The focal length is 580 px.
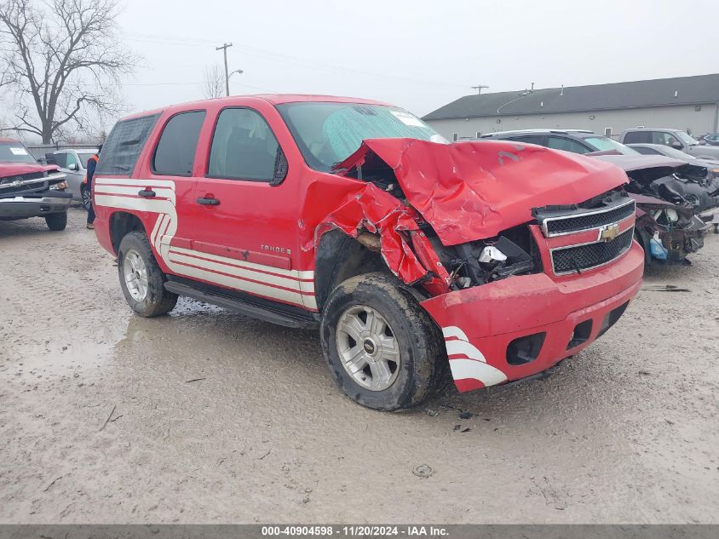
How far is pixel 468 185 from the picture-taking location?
3282 millimetres

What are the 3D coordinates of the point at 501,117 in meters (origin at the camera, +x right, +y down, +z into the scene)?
(12.75, -13.71, 51.79)

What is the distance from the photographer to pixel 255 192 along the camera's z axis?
13.2 feet

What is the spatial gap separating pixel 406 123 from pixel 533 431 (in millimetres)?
2614

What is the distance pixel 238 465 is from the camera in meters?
3.00

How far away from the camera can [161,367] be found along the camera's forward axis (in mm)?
4405

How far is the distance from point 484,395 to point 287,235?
167 cm

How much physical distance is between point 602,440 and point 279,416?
1861mm

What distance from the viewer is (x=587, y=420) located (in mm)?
3378

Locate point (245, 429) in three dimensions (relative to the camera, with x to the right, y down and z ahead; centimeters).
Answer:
(-67, 94, 338)

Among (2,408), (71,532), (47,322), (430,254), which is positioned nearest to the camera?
(71,532)

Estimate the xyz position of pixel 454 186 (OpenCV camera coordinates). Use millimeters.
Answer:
(541, -471, 3284)

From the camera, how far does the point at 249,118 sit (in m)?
4.26

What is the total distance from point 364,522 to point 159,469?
1.14 meters

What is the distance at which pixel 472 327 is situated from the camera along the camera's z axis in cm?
292

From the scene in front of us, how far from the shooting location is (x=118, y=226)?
5869 mm

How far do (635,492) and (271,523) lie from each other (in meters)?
1.68

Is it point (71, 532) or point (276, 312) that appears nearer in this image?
point (71, 532)

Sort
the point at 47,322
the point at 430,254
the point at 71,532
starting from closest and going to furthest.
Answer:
1. the point at 71,532
2. the point at 430,254
3. the point at 47,322

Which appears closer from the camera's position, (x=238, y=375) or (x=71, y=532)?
(x=71, y=532)

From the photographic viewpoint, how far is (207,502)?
268 cm

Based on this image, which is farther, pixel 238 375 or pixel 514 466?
pixel 238 375

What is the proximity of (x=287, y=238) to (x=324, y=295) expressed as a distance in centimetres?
45
